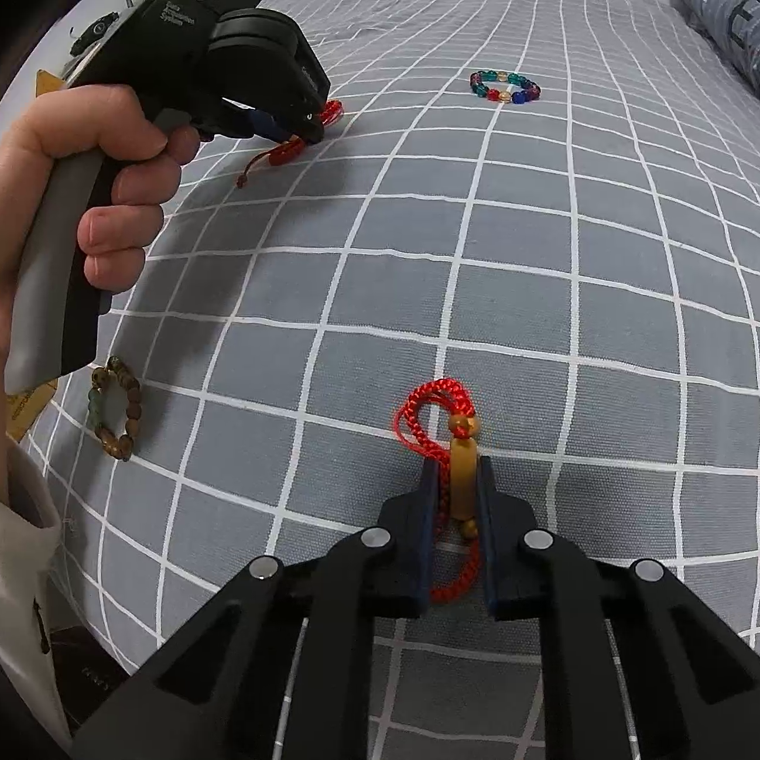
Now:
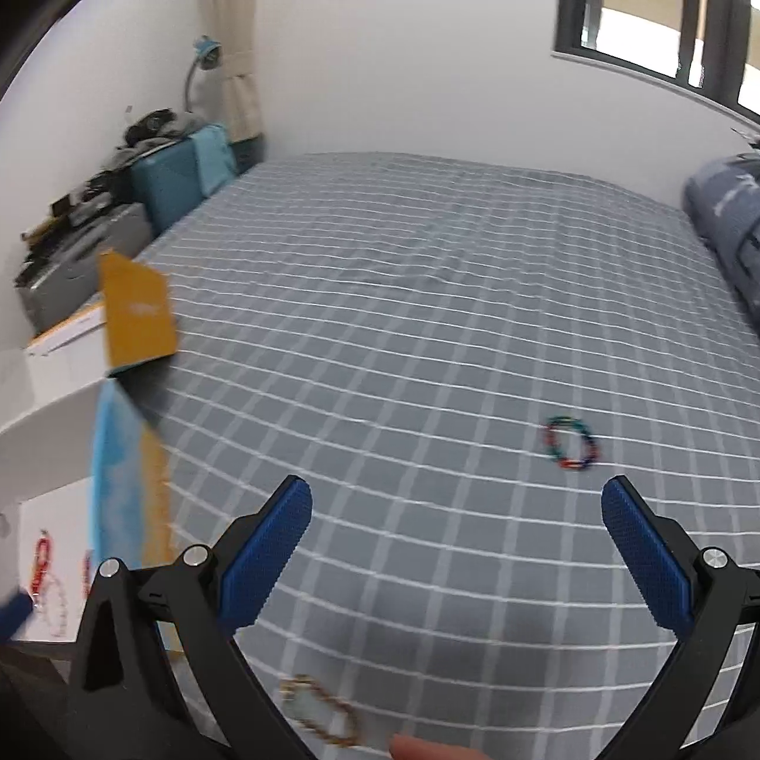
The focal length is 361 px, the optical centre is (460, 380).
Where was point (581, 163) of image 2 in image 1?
out of view
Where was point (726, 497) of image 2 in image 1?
[735, 169]
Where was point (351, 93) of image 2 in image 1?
out of view
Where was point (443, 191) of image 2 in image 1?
out of view
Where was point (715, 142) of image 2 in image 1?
out of view
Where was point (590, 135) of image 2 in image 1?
out of view
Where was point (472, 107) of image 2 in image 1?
out of view
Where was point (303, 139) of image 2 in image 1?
out of view
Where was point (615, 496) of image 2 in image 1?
on the gripper
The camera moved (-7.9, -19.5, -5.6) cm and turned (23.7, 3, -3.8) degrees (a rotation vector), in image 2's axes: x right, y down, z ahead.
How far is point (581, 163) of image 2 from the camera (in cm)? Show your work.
Match in image 1: out of view, so can't triangulate
Depth ≈ 86.4 cm
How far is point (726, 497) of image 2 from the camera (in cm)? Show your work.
Match in image 1: (735, 169)
Lens distortion: too large to triangulate
Depth ≈ 30.5 cm
